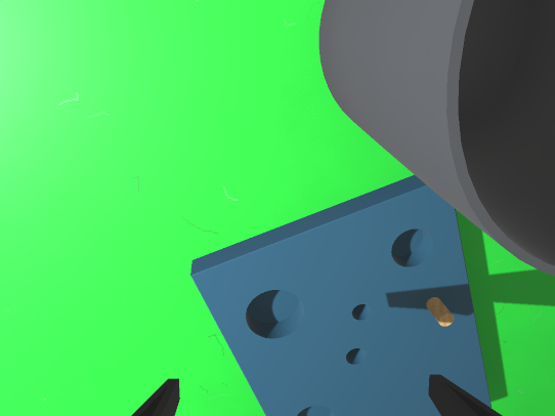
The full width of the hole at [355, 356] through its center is 10 mm.
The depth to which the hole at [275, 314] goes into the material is 12 mm.
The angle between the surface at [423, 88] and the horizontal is 89°.
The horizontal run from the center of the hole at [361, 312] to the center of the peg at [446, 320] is 34 mm.
